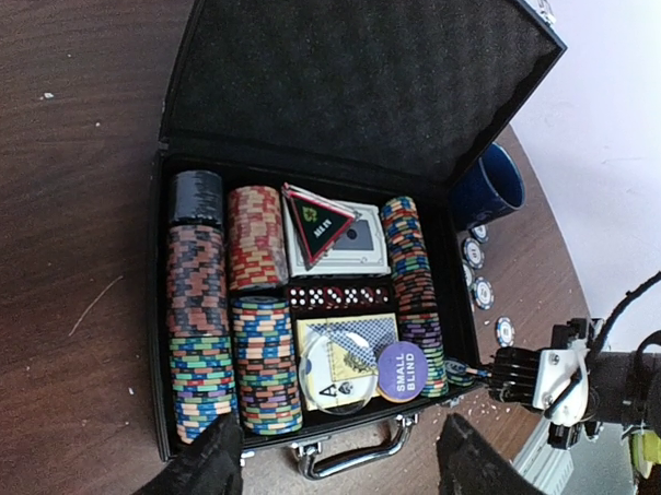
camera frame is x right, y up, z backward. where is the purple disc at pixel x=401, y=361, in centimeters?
[5.0, -9.2, -27.5]
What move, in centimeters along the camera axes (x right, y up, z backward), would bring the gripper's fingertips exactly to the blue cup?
[15.5, 10.4, -26.4]
